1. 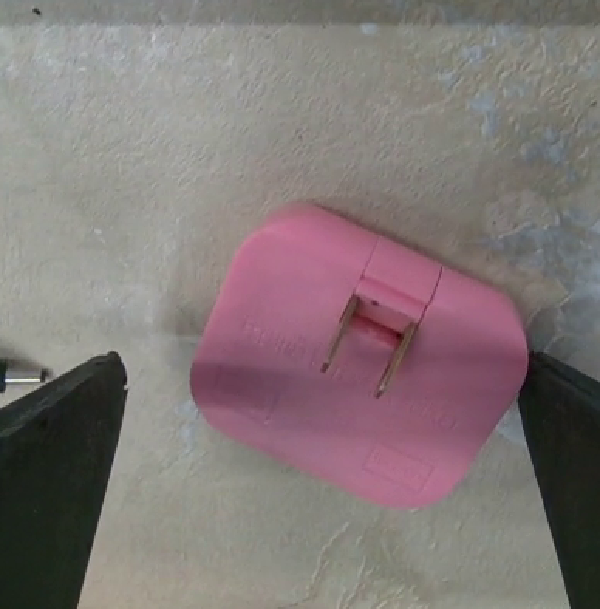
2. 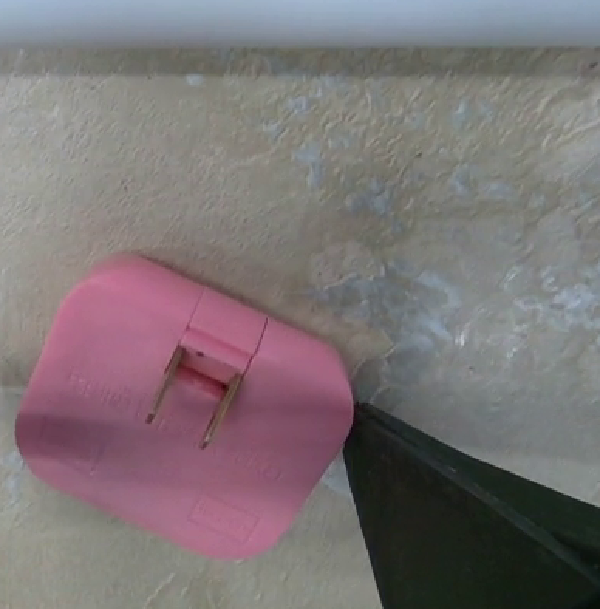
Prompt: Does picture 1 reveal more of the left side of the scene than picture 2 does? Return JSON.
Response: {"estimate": "yes"}

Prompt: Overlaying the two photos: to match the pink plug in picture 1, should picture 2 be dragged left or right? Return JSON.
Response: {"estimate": "right"}

